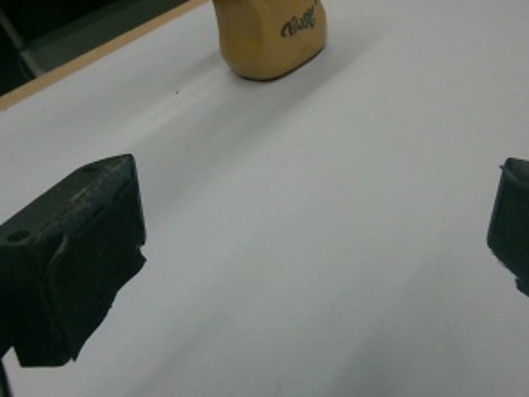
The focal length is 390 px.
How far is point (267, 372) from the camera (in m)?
0.14
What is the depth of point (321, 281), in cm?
16.3
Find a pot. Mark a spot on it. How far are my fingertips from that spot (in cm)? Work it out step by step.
Where the fingertips would meet: at (323, 197), depth ≈ 11.2 cm
Pot: at (267, 22), depth ≈ 26.1 cm
Forward = object depth - fingertip depth = 26.1 - 11.2 = 14.9 cm
Right of the fingertips ≈ -2.4 cm
Down from the fingertips ≈ -11.4 cm
Distance = √(forward² + right² + down²) = √(14.9² + (-2.4)² + (-11.4)²) = 18.9 cm
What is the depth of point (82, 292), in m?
0.07
